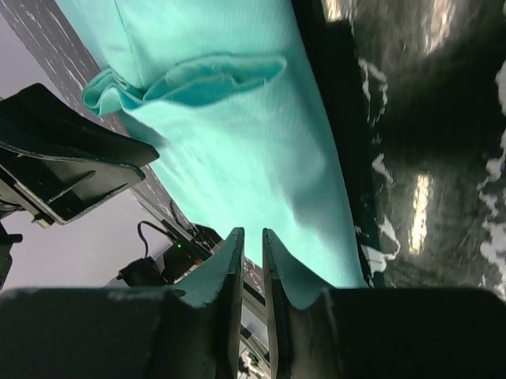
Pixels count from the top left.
What is the distance that the fingertips are from the teal cloth located at (208, 80)?
A) 0.038 m
B) 0.072 m
-> B
